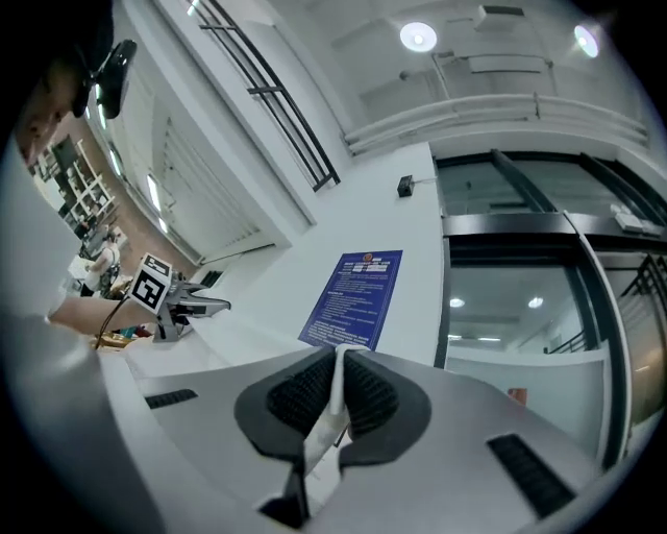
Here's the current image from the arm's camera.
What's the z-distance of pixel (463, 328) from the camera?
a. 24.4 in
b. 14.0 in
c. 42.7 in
a. 24.4 in

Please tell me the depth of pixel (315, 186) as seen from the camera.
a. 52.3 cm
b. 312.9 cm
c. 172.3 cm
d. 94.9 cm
c. 172.3 cm

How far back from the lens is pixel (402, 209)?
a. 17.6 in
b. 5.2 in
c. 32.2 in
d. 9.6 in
c. 32.2 in

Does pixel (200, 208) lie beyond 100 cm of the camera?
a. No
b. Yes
b. Yes

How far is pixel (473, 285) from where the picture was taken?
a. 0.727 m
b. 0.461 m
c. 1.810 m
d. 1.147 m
a. 0.727 m

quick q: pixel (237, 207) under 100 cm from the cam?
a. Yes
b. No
b. No

